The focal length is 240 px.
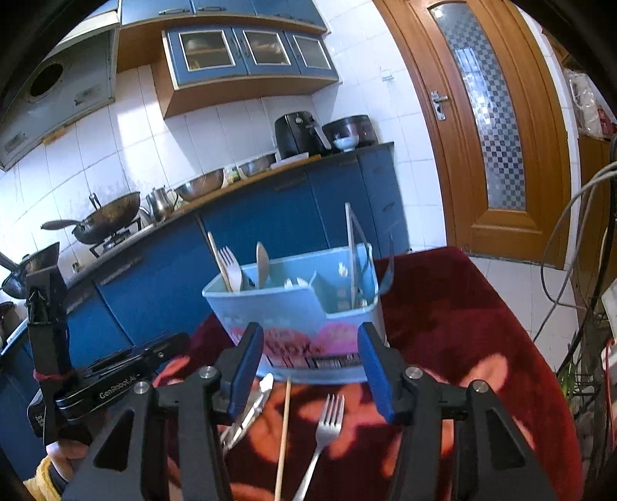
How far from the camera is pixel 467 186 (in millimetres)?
1095

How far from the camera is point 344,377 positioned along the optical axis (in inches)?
9.83

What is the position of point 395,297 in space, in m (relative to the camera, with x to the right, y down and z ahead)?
(0.140, 0.048, 0.366)

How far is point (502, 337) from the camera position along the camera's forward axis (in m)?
0.21

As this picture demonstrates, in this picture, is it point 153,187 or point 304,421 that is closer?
point 304,421

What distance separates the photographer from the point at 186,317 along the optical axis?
0.66 m

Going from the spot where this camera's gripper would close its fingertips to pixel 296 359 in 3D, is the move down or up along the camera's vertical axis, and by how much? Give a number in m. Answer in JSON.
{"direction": "down", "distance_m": 0.067}

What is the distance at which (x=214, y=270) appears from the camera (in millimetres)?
708

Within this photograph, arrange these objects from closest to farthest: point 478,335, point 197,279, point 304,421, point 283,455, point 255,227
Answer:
point 283,455 → point 304,421 → point 478,335 → point 197,279 → point 255,227

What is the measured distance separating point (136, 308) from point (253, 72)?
1.14m

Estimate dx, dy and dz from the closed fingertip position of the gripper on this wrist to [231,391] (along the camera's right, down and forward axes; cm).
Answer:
(-2.8, 0.7, -5.7)

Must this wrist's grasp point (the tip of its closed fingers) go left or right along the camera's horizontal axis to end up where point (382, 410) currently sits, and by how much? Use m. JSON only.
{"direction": "right", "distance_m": 0.026}

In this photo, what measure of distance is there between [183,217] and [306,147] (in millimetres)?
770

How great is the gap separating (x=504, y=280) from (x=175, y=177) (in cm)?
182.8

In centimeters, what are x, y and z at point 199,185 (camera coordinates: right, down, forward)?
(-39.9, -29.7, 75.6)

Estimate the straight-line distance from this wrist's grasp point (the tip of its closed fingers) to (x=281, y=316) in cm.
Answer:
9.8

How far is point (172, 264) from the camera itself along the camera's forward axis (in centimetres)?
61.2

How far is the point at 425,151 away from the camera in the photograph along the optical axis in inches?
46.70

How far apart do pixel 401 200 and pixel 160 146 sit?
1.48m

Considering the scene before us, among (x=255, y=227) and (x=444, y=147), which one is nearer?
(x=255, y=227)

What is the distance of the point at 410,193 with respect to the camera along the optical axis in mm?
1411

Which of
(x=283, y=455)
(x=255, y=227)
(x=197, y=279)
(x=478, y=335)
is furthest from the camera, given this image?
(x=255, y=227)

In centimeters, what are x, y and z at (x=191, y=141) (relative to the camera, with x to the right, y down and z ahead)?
(-61.9, -66.3, 100.3)

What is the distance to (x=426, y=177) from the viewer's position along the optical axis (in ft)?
4.18

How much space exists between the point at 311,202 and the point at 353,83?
40.92 inches

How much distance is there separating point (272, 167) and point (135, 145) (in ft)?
2.38

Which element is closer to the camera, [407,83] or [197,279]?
[197,279]
